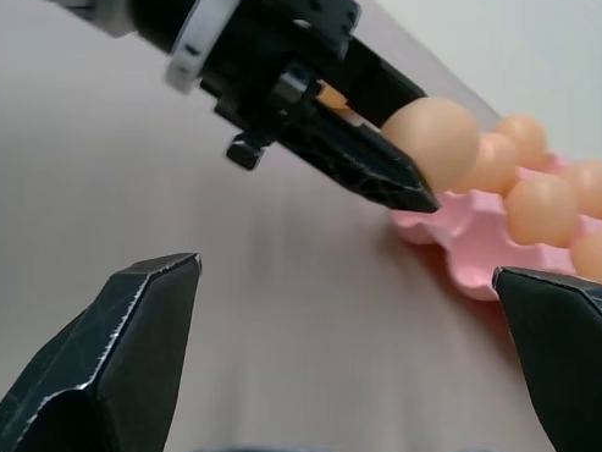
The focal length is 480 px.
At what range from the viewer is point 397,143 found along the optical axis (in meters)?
0.217

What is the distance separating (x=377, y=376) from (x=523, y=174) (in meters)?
0.149

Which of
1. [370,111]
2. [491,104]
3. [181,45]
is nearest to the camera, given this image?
[181,45]

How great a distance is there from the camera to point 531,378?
8.8 centimetres

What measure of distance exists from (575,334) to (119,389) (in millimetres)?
68

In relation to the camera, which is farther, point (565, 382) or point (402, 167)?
point (402, 167)

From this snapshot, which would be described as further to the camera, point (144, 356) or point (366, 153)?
point (366, 153)

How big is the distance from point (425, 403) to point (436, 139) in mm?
117

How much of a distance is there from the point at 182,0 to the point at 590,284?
15.4cm

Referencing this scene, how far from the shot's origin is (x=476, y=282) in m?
0.234

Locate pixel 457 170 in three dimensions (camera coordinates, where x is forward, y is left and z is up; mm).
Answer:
(225, -73, 26)

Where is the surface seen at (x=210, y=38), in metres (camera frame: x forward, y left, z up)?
(0.168, 0.031, 0.064)

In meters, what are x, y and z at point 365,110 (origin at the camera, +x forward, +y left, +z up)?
(0.237, -0.032, 0.056)

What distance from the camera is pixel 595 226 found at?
0.257 metres

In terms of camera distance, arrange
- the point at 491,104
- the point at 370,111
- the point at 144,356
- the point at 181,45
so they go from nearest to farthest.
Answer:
the point at 144,356
the point at 181,45
the point at 370,111
the point at 491,104

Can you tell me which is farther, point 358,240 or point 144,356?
point 358,240

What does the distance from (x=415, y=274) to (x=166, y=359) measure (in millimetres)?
198

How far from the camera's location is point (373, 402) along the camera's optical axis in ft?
0.671

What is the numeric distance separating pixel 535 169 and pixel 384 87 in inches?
5.01

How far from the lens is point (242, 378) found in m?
0.198

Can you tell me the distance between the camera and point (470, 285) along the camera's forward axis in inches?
9.11

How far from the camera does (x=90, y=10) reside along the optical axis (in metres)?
0.173

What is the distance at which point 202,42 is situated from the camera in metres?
0.168
